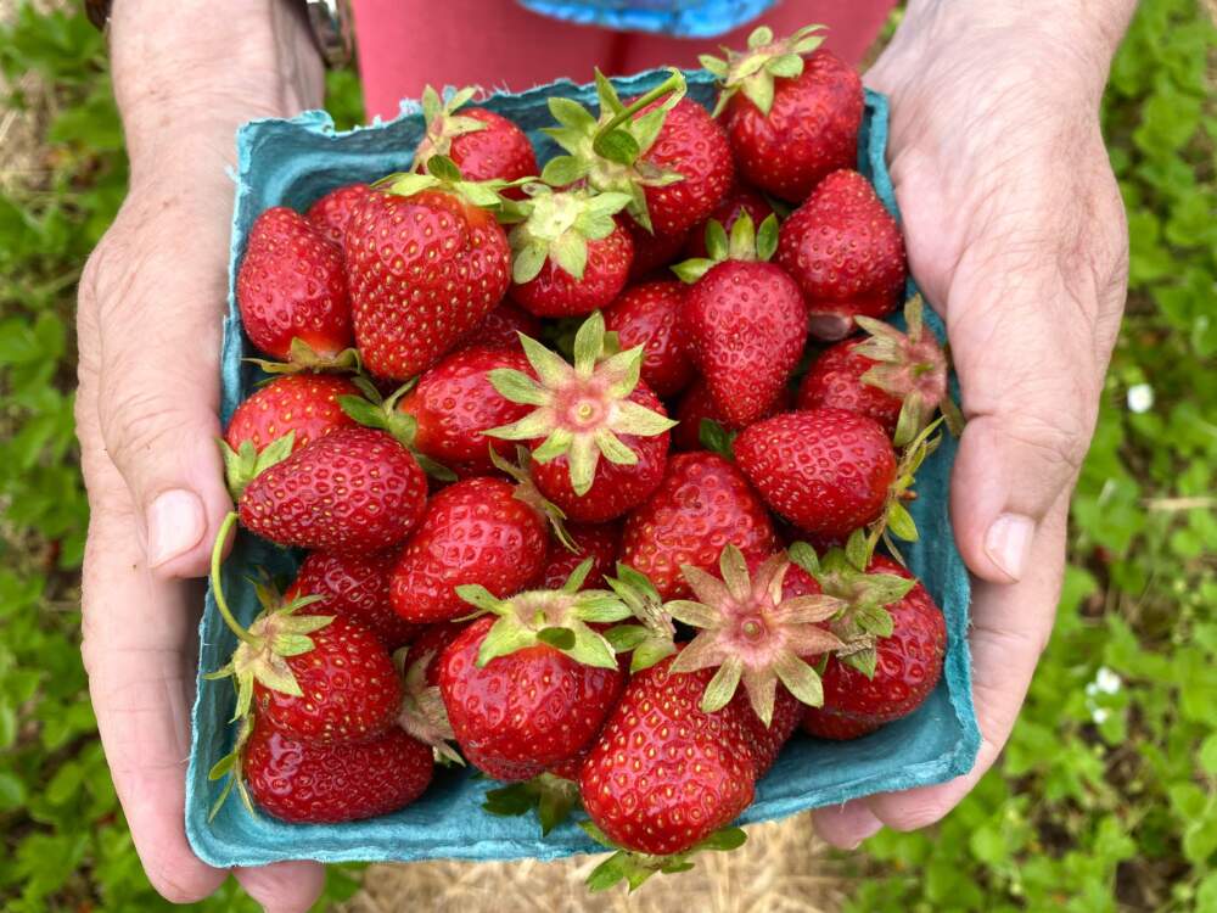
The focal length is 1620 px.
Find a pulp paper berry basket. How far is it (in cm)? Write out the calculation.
Position in the image: (460, 795)
Edges: (235, 217), (783, 813)
Apparent span = √((783 − 235)² + (813 − 217)²) = 810 px
Actual span ≈ 16.4 cm
Distance = focal length × actual span / apparent span = 1620 × 16.4 / 810 = 32.8 cm
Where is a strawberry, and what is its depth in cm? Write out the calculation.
Position in the image: (424, 268)
Edges: (390, 375), (453, 166)
Apparent span = √((453 − 390)² + (375 − 166)²) = 218 px
Actual span ≈ 4.2 cm
Distance = focal length × actual span / apparent span = 1620 × 4.2 / 218 = 31.2 cm
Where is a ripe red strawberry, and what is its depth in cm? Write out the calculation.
Position in the image: (744, 324)
Edges: (739, 222), (749, 424)
Apparent span = √((749 − 739)² + (424 − 222)²) = 202 px
Actual span ≈ 4.0 cm
Distance = focal length × actual span / apparent span = 1620 × 4.0 / 202 = 32.1 cm
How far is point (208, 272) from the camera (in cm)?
35.4
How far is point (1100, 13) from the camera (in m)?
0.396
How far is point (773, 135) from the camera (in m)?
0.339
